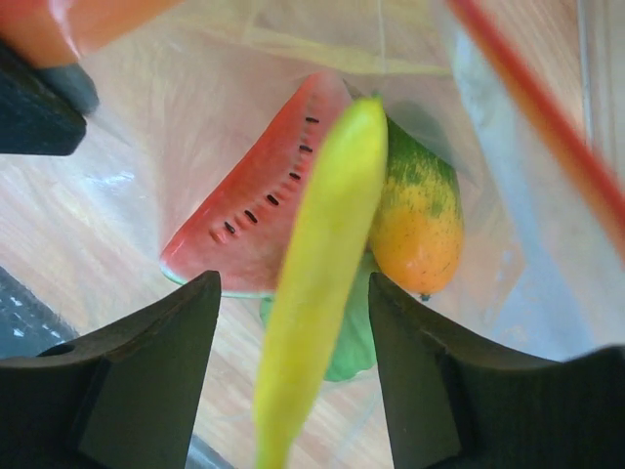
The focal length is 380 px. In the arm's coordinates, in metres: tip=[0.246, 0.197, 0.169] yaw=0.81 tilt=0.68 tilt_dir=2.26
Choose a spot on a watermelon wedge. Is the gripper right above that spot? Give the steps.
Watermelon wedge: at (237, 234)
Where the gripper would land: (290, 266)
Offset right in the image ≈ -0.024 m
Offset up in the image ≈ 0.013 m
Image right, in the arm's axes = (cos(yaw), sin(yaw)) = (cos(0.81), sin(0.81)) = (0.689, 0.724)
Image up, in the arm's axes = (-sin(yaw), cos(yaw)) = (-0.724, 0.689)
Move = offset right × image right + offset up × image up = -0.024 × (0.689, 0.724) + 0.013 × (-0.724, 0.689) = (-0.026, -0.008) m
New position = tip + move = (0.246, 0.197) + (-0.026, -0.008) = (0.220, 0.189) m
Length of the move = √((-0.026)² + (-0.008)²) = 0.027 m
Lined up (within 0.02 m)? 0.027 ≥ 0.02, so no
